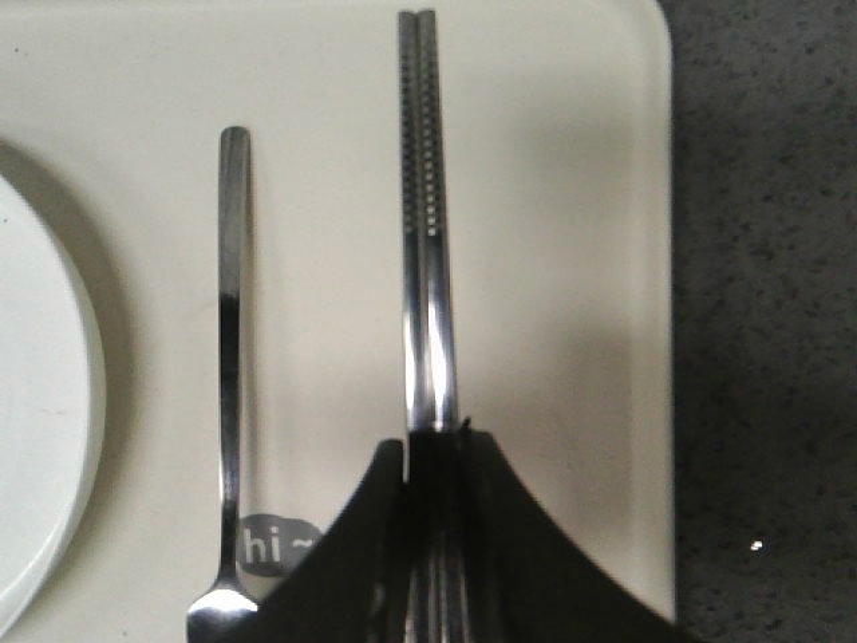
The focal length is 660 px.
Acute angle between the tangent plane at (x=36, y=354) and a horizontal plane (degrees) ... 14
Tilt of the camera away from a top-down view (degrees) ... 9
